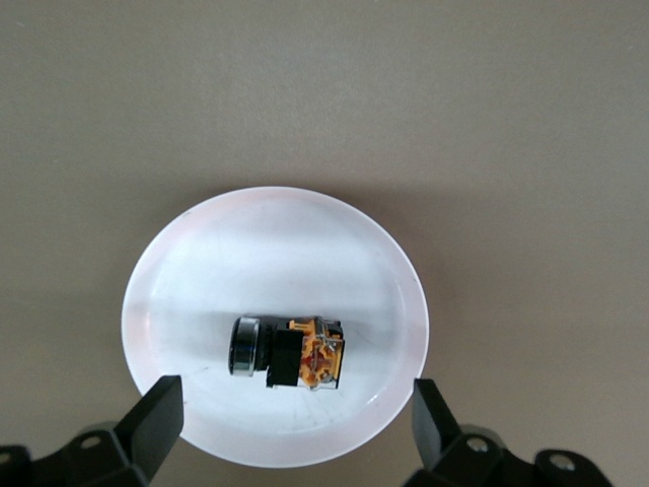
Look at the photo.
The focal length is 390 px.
Prompt: In the direction the fingers point, how far is the plate at (274,254) ahead of the jaws?
Response: 83 mm

Prompt: Left or right: where is the plate at (274,254) relative to the jaws?
Response: Left

Prompt: how far left or right do the fingers have to go to be in line with the switch at (288,352)
Response: Left: 11 mm

Prompt: Determine if the end effector, advanced 130 mm along its pointing direction, would still be short of the switch at (288,352). (yes/no)
Response: No

